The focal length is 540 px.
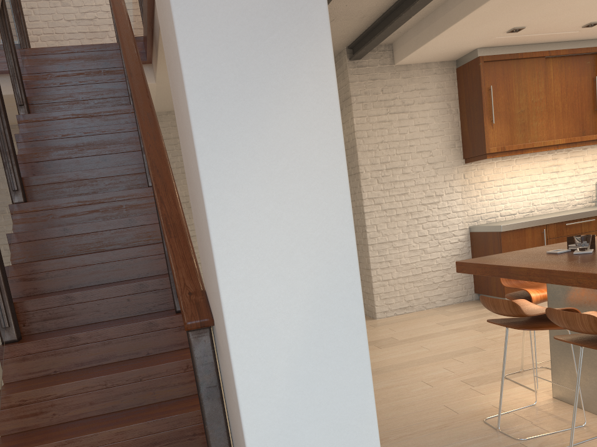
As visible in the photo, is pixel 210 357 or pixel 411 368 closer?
pixel 210 357

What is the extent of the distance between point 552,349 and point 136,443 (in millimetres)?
2505

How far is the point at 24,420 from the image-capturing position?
243 cm

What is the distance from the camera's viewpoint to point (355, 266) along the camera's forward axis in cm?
172

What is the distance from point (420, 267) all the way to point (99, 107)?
3857mm

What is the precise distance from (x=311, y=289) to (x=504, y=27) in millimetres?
4837

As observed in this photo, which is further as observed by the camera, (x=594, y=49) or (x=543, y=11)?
(x=594, y=49)

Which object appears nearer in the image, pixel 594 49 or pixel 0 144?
pixel 0 144

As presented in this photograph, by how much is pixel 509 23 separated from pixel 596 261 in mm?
3465

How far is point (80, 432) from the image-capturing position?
2.31m

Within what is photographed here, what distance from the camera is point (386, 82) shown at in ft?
21.1

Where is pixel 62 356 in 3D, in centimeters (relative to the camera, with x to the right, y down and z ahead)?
(-121, 68, 272)

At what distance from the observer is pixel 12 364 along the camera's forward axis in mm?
2657

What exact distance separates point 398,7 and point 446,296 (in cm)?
322

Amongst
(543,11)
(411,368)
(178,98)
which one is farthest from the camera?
(543,11)

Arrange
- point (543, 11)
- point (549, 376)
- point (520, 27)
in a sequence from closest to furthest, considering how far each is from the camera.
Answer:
point (549, 376) → point (543, 11) → point (520, 27)

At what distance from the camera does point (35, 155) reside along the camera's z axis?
4.11 meters

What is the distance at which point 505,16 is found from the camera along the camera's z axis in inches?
208

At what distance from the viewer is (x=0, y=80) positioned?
3980 mm

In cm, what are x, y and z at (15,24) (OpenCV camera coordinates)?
(-254, -176, 526)

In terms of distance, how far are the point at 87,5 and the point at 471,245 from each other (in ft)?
17.9

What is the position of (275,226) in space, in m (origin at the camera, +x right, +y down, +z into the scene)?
(-0.07, 0.01, 1.65)

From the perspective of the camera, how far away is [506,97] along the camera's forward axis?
6.36 meters
